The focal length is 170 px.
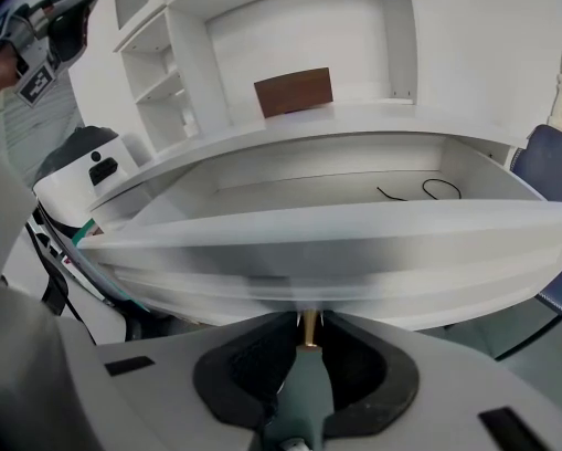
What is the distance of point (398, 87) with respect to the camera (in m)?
0.388

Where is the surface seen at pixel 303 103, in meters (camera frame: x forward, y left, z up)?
(0.389, -0.048, 0.328)

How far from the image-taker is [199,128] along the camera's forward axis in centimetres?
51.0

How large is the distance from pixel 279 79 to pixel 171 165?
0.339 metres

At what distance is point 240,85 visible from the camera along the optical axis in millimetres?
589

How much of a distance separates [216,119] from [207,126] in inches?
3.13

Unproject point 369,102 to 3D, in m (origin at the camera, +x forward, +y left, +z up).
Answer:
(0.375, -0.240, 0.362)

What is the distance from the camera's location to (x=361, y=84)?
0.473 metres

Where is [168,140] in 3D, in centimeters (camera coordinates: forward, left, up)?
(65.4, 51.2, 37.1)

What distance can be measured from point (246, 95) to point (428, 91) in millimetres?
700

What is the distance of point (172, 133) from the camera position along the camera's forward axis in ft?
2.213

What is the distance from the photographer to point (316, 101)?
0.385 metres

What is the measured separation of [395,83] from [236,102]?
631mm

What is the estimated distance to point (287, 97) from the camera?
1.243ft

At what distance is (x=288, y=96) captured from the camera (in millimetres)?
376

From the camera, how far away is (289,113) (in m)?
0.399
